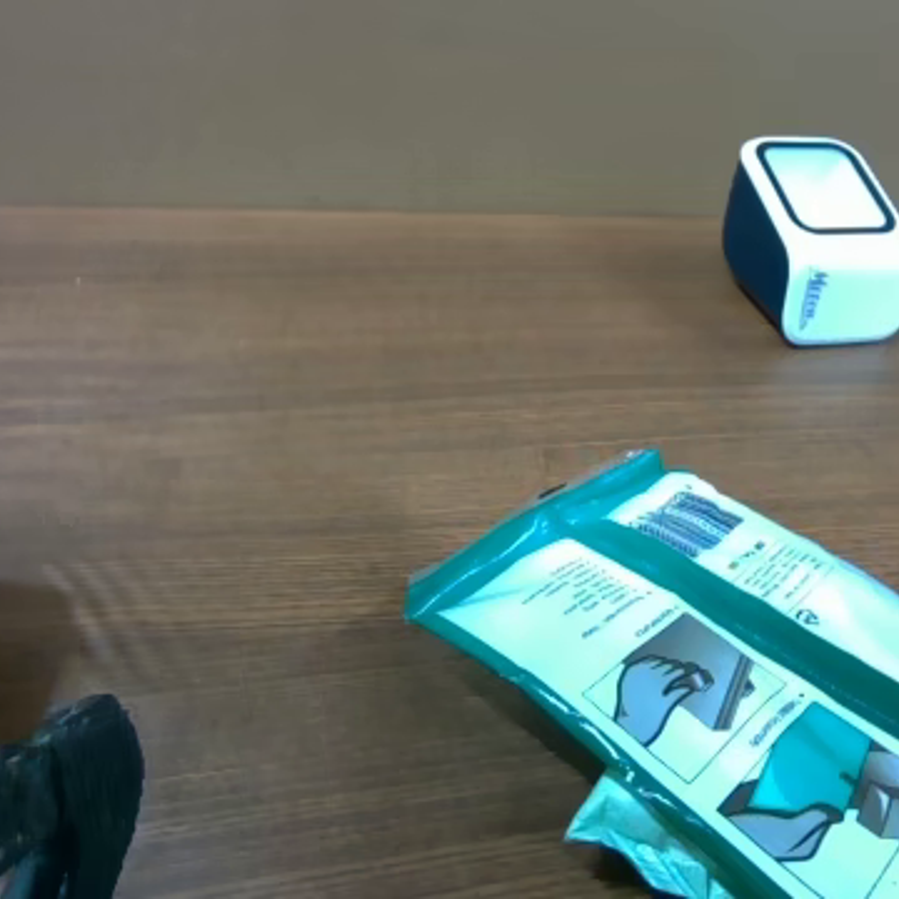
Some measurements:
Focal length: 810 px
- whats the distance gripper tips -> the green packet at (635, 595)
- I'd put it at 7.1 inches.
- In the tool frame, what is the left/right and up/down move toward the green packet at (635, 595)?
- Move 1.0 inches to the right and 3.6 inches down.
